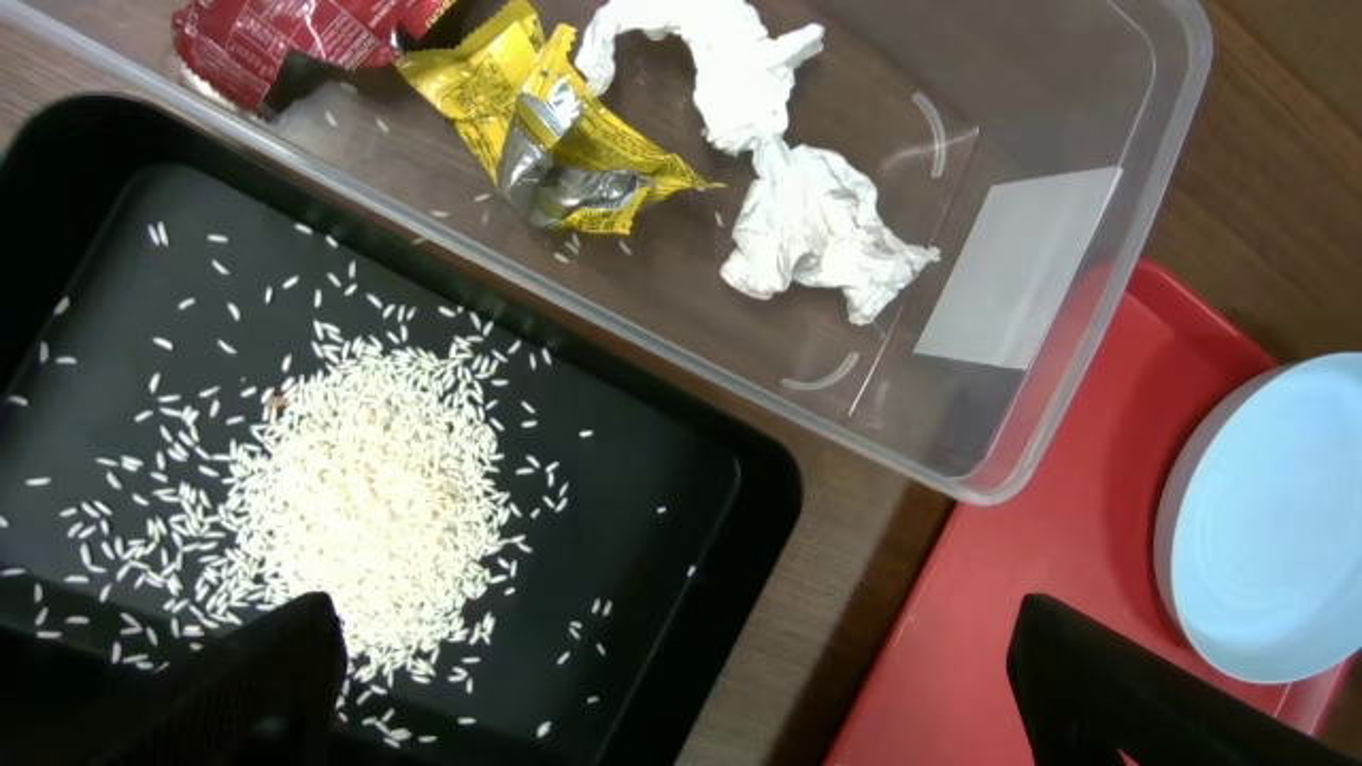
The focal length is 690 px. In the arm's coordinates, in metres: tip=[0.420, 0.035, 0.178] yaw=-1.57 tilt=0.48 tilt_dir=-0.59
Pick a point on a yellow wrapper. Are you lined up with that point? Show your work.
Yellow wrapper: pixel (579, 171)
Spot straight below the gripper: (547, 443)
Error right in the image: about 0.009 m
Error up in the image: about 0.101 m
Image right, in the arm's axes = (cos(yaw), sin(yaw)) = (cos(-1.57), sin(-1.57)) = (0.001, -1.000)
Image up, in the arm's axes = (-sin(yaw), cos(yaw)) = (1.000, 0.001)
Move = error right * image right + error up * image up = 0.009 * (0.001, -1.000) + 0.101 * (1.000, 0.001) = (0.101, -0.009) m
New position = tip + move = (0.420, 0.035) + (0.101, -0.009) = (0.521, 0.026) m
Distance to move = sqrt(0.101^2 + (-0.009)^2) = 0.101 m
Lined up (within 0.02 m)? 0.101 >= 0.02, so no
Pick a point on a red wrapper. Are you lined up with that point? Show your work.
Red wrapper: pixel (239, 35)
Spot straight below the gripper: (547, 443)
Error right in the image: about -0.097 m
Error up in the image: about 0.134 m
Image right, in the arm's axes = (cos(yaw), sin(yaw)) = (cos(-1.57), sin(-1.57)) = (0.001, -1.000)
Image up, in the arm's axes = (-sin(yaw), cos(yaw)) = (1.000, 0.001)
Move = error right * image right + error up * image up = -0.097 * (0.001, -1.000) + 0.134 * (1.000, 0.001) = (0.134, 0.097) m
New position = tip + move = (0.420, 0.035) + (0.134, 0.097) = (0.554, 0.132) m
Distance to move = sqrt(0.134^2 + 0.097^2) = 0.165 m
Lined up (within 0.02 m)? 0.165 >= 0.02, so no
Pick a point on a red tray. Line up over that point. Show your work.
Red tray: pixel (1060, 543)
Spot straight below the gripper: (547, 443)
Error right in the image: about 0.259 m
Error up in the image: about -0.061 m
Image right, in the arm's axes = (cos(yaw), sin(yaw)) = (cos(-1.57), sin(-1.57)) = (0.001, -1.000)
Image up, in the arm's axes = (-sin(yaw), cos(yaw)) = (1.000, 0.001)
Move = error right * image right + error up * image up = 0.259 * (0.001, -1.000) + (-0.061) * (1.000, 0.001) = (-0.061, -0.259) m
New position = tip + move = (0.420, 0.035) + (-0.061, -0.259) = (0.359, -0.224) m
Distance to move = sqrt((-0.061)^2 + (-0.259)^2) = 0.266 m
Lined up to begin with (within 0.02 m)? 0.266 >= 0.02, so no
